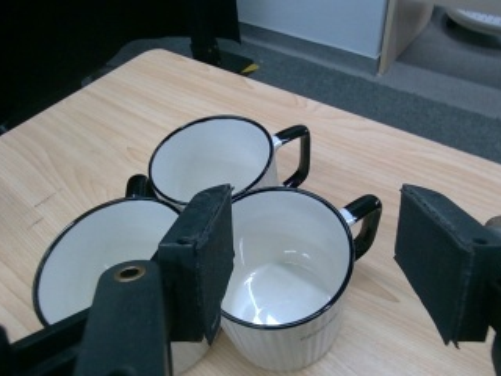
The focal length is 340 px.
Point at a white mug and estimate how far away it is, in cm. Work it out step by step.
Position in the image: (218, 152)
Edge pixels: (150, 171), (308, 141)
Apparent span = sqrt((308 - 150)^2 + (171 - 141)^2) = 161 px
Real span: about 12.4 cm
Depth = focal length * real span / apparent span = 340 * 12.4 / 161 = 26.2 cm
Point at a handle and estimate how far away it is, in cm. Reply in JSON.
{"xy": [298, 130], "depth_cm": 26.9}
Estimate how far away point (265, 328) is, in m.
0.158
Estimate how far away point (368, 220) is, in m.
0.236
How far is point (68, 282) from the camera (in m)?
0.195
